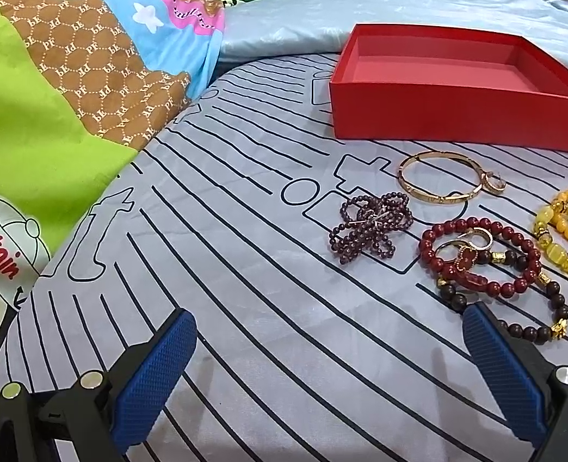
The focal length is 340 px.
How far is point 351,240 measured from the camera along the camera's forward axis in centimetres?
18.0

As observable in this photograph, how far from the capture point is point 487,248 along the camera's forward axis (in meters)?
0.158

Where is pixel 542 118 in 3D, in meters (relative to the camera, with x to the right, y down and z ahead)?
(0.197, -0.086, 0.190)

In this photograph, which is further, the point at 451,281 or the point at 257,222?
the point at 257,222

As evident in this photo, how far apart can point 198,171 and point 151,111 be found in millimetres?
158

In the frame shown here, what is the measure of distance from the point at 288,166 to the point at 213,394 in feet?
0.552

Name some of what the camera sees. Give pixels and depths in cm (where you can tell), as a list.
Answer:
- light blue blanket (435, 9): 49.9 cm
- purple bead string (370, 227)
- cartoon-print quilt (27, 47)
- empty red box (463, 112): 21.1 cm
- thin gold bangle (438, 182)

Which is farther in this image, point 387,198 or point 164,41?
point 164,41

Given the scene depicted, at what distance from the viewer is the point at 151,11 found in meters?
0.411

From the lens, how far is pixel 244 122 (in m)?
0.309

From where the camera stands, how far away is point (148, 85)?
39.3cm

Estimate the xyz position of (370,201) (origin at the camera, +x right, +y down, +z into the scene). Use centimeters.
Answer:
(5.3, -1.8, 20.1)

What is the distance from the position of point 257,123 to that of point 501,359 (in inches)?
11.09

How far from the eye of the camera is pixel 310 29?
1.364 feet

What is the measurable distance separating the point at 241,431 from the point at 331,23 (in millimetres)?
514

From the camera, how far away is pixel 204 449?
11.7 cm

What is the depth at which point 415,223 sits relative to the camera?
0.609 ft

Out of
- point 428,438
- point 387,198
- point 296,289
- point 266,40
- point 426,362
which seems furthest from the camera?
point 266,40
